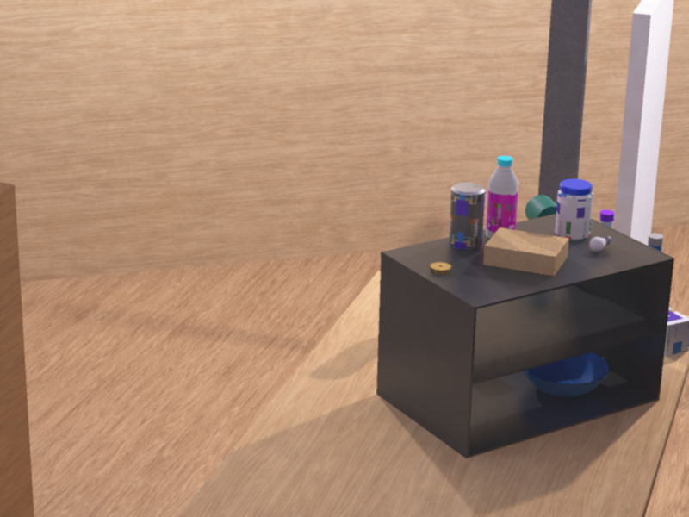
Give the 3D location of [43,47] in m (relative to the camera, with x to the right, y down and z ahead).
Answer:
(-0.978, -0.685, 5.276)

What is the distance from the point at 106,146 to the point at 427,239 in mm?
1236

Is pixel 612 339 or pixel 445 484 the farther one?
pixel 612 339

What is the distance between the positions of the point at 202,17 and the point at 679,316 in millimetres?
2423

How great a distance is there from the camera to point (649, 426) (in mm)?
3177

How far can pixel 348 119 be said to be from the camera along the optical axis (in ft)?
18.574

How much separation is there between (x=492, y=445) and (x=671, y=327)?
1.953 ft

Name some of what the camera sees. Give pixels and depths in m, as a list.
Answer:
- can (467, 216): 3.146 m
- jar (574, 209): 3.210 m

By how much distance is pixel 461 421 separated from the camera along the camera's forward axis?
3032mm

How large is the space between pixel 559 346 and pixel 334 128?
2639 millimetres

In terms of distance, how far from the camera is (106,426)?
4.599 metres

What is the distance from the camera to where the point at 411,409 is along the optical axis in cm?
317.7

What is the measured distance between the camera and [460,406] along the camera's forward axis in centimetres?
302.4

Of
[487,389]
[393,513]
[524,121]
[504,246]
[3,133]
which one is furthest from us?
[524,121]

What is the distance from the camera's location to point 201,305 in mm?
5401

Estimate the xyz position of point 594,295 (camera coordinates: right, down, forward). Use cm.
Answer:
(51.9, 7.8, 337.0)

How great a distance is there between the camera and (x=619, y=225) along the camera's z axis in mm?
4618

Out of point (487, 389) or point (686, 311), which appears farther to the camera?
point (686, 311)
